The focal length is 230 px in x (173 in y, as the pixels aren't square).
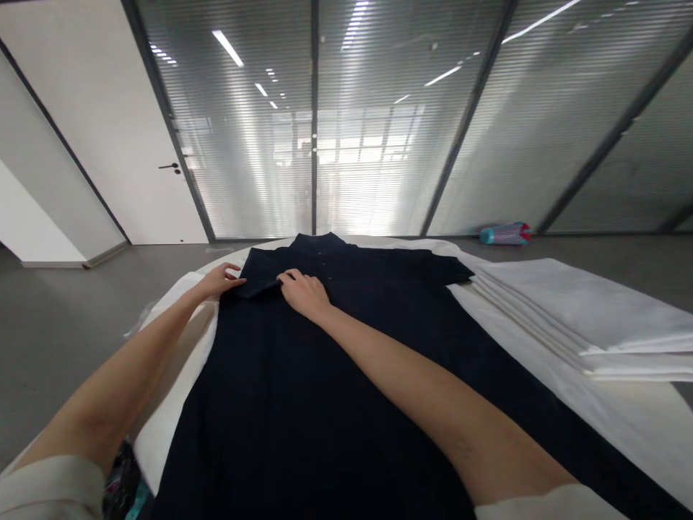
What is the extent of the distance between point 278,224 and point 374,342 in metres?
5.068

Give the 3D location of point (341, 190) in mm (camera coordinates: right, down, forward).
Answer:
(-112, -1630, 4141)

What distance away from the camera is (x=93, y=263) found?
5.722 ft

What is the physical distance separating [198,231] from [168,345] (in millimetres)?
2162

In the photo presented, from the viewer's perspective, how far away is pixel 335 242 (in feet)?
2.293

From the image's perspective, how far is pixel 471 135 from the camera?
2339mm

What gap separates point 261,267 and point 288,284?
149 millimetres

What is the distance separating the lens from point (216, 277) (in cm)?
40.4

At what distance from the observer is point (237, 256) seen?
23.81 inches

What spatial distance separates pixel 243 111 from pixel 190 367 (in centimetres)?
373.9

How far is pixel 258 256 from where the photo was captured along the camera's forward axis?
1.859 ft

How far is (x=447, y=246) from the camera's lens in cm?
70.6

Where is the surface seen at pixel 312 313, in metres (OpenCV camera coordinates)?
(-0.058, 0.121, 0.392)

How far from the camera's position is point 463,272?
59.6 centimetres

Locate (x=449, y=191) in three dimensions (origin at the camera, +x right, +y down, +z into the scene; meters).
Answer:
(0.881, -0.811, 2.330)

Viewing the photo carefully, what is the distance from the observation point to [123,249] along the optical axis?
2035mm

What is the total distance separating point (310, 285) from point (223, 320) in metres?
0.181

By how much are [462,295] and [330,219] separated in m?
3.818
